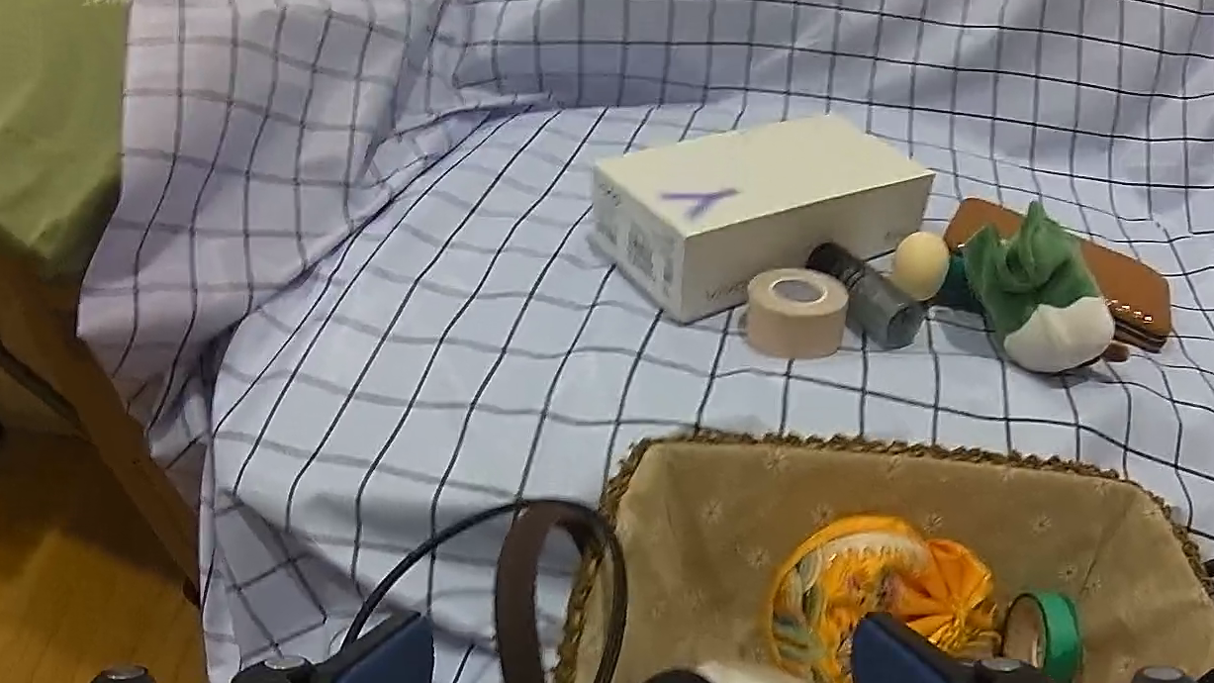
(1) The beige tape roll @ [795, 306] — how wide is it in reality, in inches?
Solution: 1.8
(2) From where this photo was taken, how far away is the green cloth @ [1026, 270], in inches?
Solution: 11.7
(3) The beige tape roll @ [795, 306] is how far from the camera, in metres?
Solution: 0.337
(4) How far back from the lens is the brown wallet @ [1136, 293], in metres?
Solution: 0.370
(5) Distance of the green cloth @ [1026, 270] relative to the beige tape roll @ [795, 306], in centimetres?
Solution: 11.2
